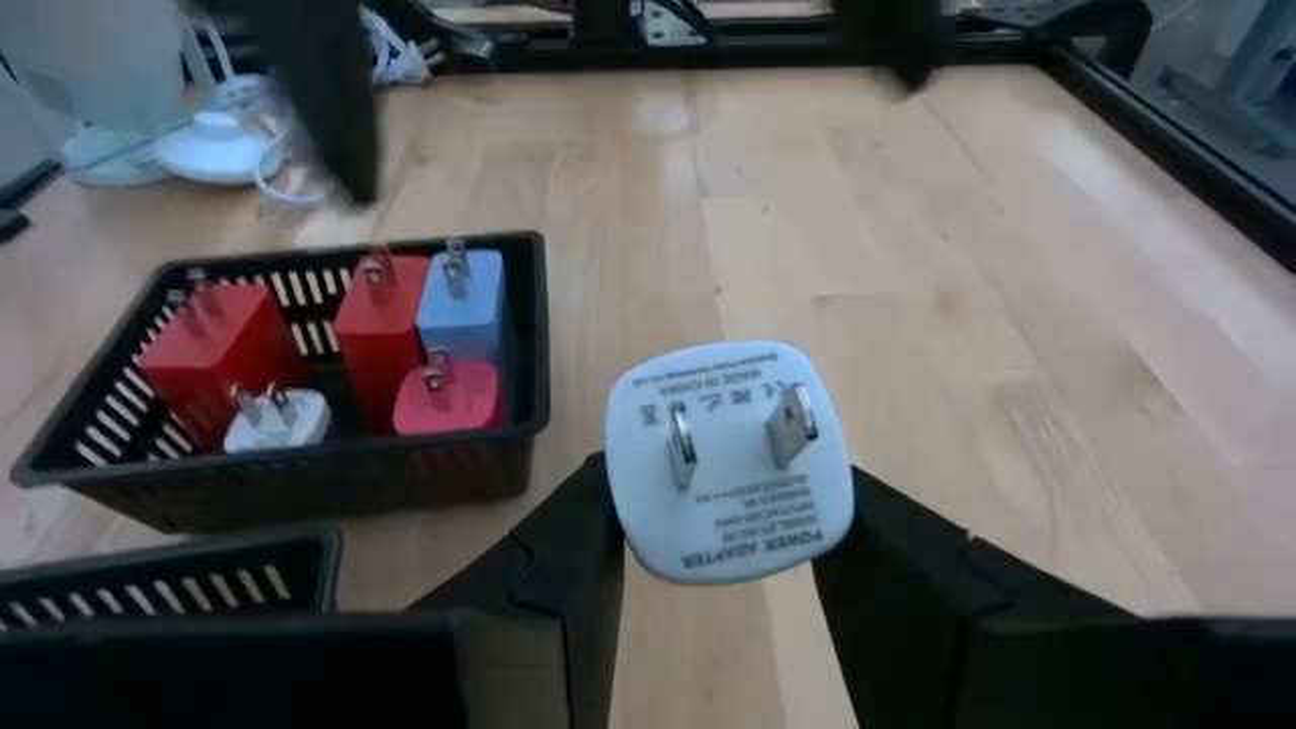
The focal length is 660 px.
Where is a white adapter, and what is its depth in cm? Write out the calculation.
Location: (725, 444)
Opposite edges: (611, 491), (841, 433)
Size in the image = sqrt((841 - 611)**2 + (491 - 433)**2) = 237 px
True size ~ 3.0 cm
Depth = focal length * true size / size in the image = 660 * 3.0 / 237 = 8.4 cm
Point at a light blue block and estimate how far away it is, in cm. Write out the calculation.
Location: (460, 322)
Opposite edges: (421, 300), (503, 308)
Size in the image = sqrt((503 - 421)**2 + (308 - 300)**2) = 82 px
True size ~ 3.0 cm
Depth = focal length * true size / size in the image = 660 * 3.0 / 82 = 24.1 cm
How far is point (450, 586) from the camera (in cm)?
6.4
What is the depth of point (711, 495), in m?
0.081
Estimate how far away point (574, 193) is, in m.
0.402
